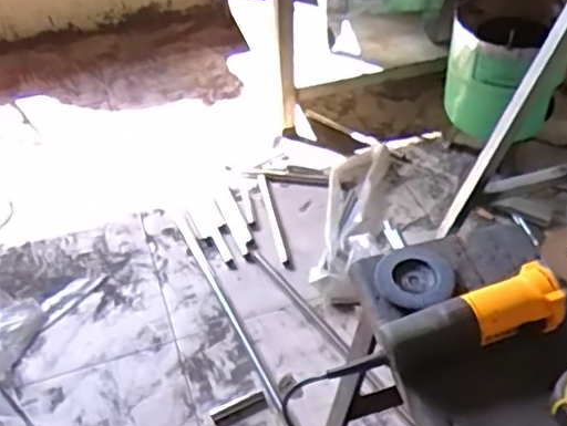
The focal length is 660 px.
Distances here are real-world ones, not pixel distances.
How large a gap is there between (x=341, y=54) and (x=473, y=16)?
0.411 meters

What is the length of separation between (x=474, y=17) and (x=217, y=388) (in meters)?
0.861

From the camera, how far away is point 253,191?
1.476 m

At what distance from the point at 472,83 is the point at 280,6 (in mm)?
438

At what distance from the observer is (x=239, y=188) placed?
1.480 m

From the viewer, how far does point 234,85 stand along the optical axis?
1695 millimetres

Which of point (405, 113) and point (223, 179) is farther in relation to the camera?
point (405, 113)

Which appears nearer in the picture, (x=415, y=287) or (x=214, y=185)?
(x=415, y=287)

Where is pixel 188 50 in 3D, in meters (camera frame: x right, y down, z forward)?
(-0.252, -0.434, 1.781)

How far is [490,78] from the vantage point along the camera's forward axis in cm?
129.6

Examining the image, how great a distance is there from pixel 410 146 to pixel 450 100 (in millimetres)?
163

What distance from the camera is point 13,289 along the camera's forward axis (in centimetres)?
130.8

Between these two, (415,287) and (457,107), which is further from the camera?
(457,107)

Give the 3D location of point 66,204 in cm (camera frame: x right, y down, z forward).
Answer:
(-47.0, -1.9, 144.6)

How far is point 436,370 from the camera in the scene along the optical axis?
0.712 metres

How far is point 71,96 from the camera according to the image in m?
1.655

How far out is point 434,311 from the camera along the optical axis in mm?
723

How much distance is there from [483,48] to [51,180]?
95.0 cm

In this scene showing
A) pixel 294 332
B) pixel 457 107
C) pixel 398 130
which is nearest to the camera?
pixel 294 332

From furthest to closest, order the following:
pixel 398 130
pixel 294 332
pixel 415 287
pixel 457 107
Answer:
pixel 398 130, pixel 457 107, pixel 294 332, pixel 415 287

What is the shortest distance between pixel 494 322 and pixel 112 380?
71.9 centimetres

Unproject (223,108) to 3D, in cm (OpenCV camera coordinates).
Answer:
(-15.2, -26.3, 168.4)

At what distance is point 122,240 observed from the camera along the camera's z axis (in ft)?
4.613
